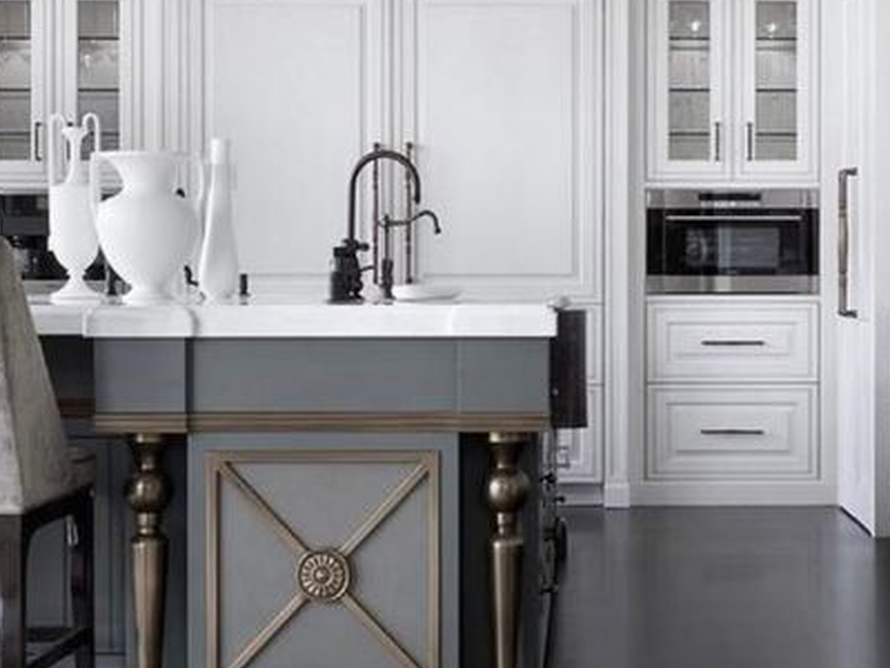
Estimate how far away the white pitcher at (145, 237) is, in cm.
348.2
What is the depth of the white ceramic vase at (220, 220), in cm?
384.6
